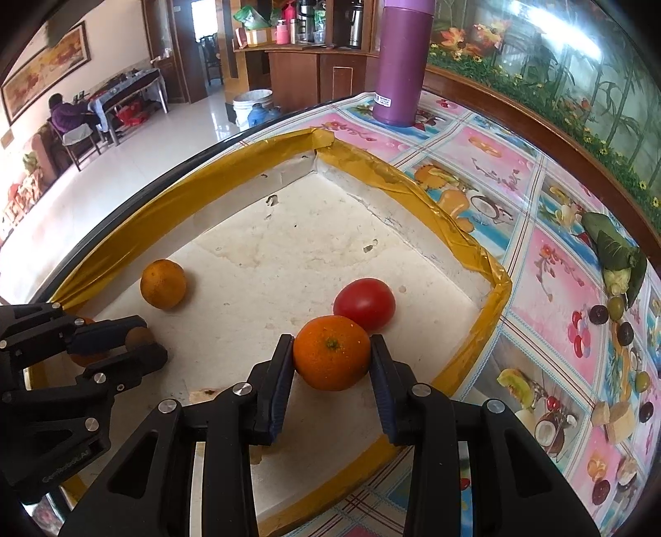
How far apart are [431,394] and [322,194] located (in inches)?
6.61

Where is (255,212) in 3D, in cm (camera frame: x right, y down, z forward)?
(-5.7, -5.0, 18.9)

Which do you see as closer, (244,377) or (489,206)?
(244,377)

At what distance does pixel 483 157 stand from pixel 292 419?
0.36 meters

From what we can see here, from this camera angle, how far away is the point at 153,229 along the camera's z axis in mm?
147

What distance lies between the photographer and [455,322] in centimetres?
14.4

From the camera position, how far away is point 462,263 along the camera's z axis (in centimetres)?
14.5

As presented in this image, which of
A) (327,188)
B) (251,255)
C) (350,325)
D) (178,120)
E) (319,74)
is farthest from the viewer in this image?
(178,120)

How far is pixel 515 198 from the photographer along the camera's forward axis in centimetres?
22.4

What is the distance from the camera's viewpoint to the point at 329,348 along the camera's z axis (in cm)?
10.1

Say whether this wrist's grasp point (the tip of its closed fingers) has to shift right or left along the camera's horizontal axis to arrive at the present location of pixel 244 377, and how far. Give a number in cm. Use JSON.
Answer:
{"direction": "left", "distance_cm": 4.8}

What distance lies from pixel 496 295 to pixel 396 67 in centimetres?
29.5

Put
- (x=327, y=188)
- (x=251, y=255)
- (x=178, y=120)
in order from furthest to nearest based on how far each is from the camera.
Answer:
(x=178, y=120)
(x=327, y=188)
(x=251, y=255)

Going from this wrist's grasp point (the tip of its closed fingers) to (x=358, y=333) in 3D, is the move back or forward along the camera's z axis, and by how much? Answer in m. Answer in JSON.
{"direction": "back", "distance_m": 0.022}

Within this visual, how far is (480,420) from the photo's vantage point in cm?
6.3

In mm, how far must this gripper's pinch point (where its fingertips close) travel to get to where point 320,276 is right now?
49

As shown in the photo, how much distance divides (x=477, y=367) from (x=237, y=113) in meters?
1.96

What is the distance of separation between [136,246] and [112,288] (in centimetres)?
4.1

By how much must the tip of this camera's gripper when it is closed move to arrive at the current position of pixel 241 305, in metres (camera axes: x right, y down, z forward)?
(-0.055, -0.018, 0.022)

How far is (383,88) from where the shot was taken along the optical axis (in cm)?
26.2

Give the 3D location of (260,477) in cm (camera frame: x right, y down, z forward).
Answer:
(-3.5, 10.4, 9.7)

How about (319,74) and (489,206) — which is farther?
(319,74)

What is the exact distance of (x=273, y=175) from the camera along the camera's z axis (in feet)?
0.61

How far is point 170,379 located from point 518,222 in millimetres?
322

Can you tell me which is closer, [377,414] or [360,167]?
[377,414]

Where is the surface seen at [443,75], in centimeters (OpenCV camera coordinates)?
(49.3, -86.1, 75.5)

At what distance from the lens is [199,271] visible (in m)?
0.16
